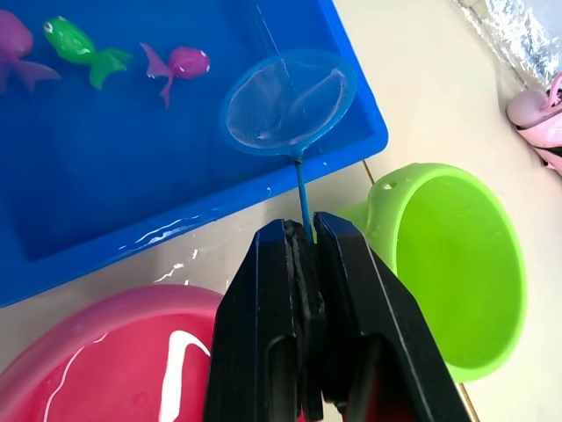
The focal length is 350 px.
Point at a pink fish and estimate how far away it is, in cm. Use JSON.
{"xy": [190, 63], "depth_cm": 20.4}
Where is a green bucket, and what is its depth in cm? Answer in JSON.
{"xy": [477, 309], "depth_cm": 21.1}
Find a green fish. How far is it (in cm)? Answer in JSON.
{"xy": [71, 43], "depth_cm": 17.2}
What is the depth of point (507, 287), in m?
0.21
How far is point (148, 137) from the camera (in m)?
0.20
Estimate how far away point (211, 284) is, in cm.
20.0
